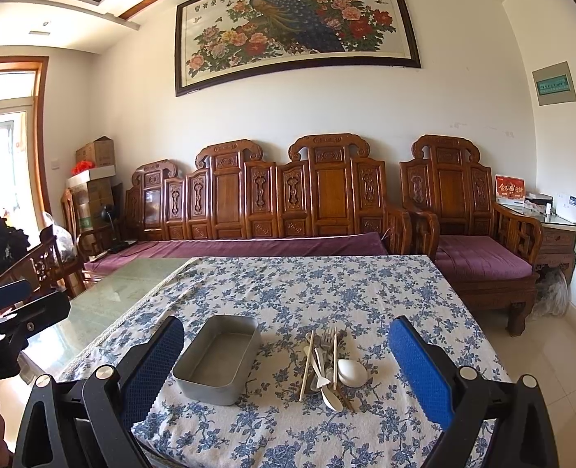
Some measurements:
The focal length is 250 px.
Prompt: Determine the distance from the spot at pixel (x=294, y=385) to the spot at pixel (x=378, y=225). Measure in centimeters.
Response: around 128.5 cm

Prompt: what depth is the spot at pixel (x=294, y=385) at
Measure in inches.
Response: around 15.7 in

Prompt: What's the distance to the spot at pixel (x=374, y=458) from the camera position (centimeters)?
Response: around 23.1 cm

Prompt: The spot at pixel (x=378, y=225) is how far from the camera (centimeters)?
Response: around 151.2 cm

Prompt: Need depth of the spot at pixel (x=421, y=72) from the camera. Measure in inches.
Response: around 50.8 in

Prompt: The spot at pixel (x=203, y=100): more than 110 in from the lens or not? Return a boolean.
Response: false

